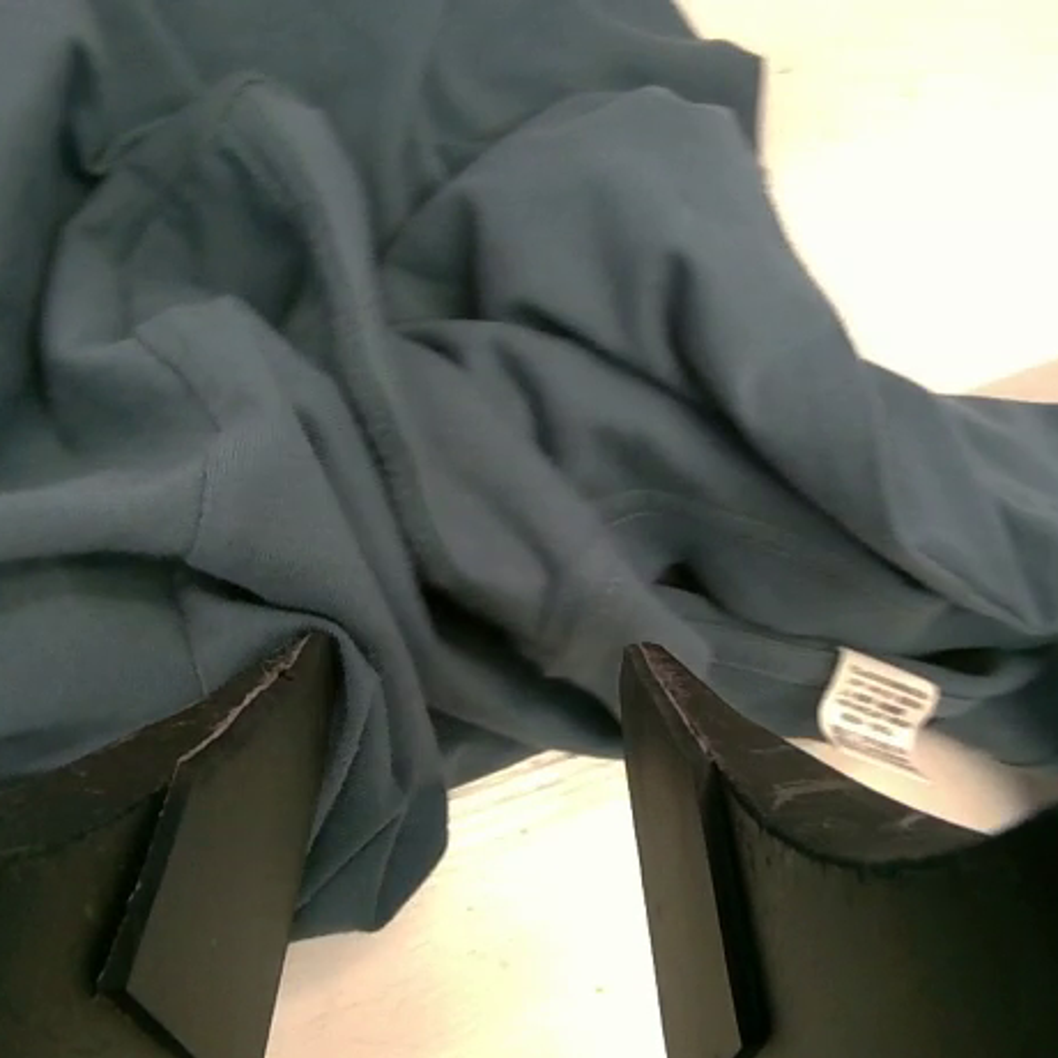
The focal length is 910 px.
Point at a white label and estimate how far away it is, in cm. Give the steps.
Pixel: (877, 707)
Edges: (865, 758), (895, 669)
Size in pixels = √((895 − 865)² + (758 − 669)²) = 94 px
Real size ≈ 2.4 cm
Distance = focal length × real size / size in pixels = 910 × 2.4 / 94 = 23.2 cm
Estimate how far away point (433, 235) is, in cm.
20.3
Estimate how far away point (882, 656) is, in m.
0.22
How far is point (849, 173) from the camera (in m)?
0.26
